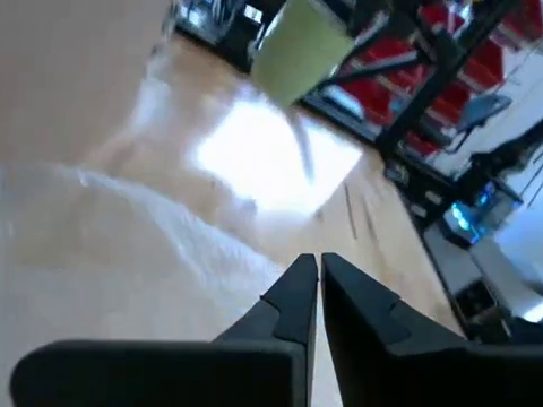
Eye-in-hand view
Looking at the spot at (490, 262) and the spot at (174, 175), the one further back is the spot at (490, 262).
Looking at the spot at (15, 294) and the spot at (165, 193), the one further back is the spot at (165, 193).
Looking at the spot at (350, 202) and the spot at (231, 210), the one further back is the spot at (350, 202).
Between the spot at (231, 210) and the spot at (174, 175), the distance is 60 mm.
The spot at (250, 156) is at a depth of 444 mm.
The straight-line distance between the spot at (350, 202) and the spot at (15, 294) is 405 mm.
